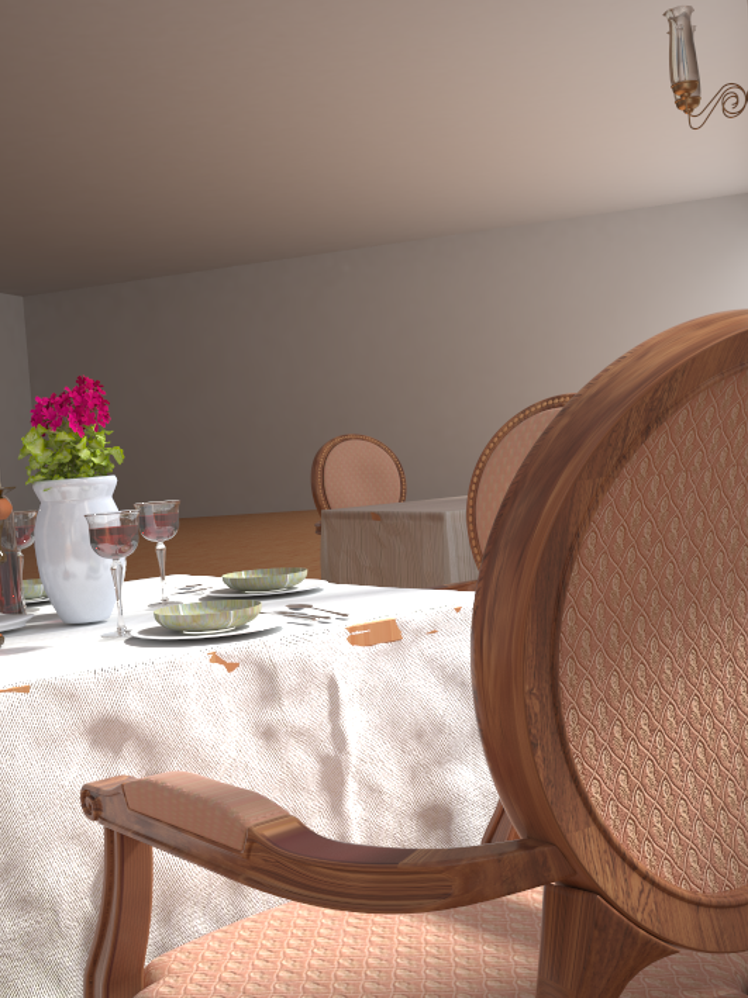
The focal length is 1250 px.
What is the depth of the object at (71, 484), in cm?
152.2
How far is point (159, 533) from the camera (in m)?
1.59
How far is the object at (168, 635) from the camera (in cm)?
134.5
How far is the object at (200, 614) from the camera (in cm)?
134.5
